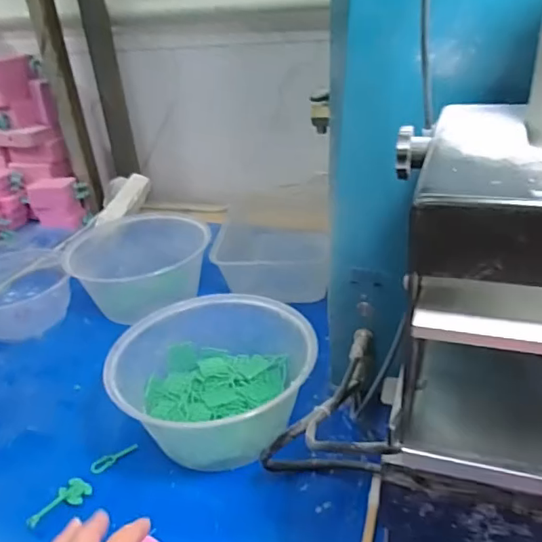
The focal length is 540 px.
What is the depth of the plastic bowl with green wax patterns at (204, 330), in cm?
46.6
